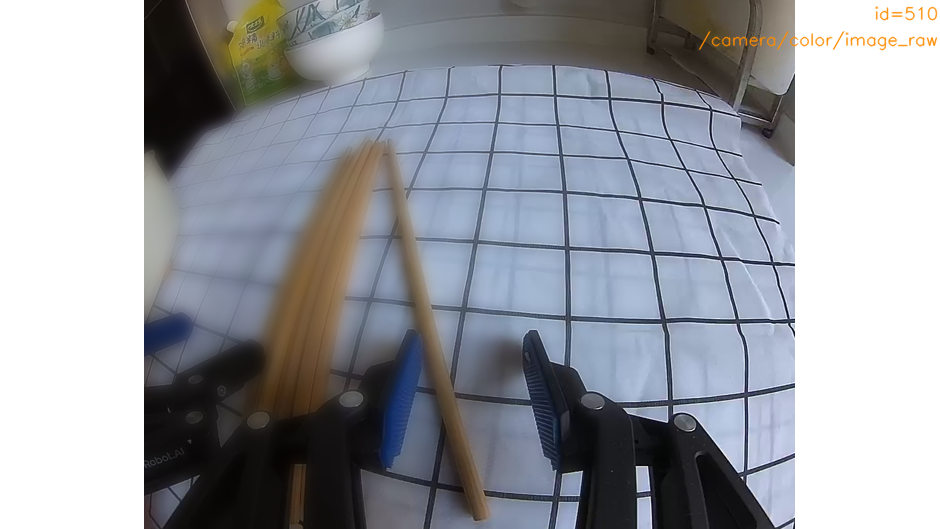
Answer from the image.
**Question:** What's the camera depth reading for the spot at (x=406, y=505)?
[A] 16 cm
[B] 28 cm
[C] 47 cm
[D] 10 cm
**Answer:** D

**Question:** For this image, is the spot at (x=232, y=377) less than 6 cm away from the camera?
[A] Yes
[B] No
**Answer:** B

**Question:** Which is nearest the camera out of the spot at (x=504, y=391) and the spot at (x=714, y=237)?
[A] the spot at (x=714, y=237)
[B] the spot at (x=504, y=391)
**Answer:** B

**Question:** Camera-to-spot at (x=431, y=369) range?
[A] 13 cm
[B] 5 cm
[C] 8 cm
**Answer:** A

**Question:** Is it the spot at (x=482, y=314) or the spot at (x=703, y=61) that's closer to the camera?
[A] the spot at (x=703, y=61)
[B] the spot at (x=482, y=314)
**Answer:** B

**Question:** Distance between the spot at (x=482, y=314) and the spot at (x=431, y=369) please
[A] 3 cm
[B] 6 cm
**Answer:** A

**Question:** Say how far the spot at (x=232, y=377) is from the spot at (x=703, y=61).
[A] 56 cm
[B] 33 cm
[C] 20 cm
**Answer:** A

